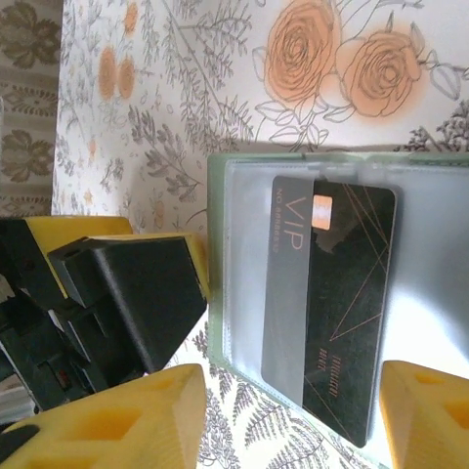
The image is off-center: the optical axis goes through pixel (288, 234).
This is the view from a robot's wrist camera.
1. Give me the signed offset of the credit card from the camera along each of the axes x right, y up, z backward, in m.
(0.021, -0.020, -0.131)
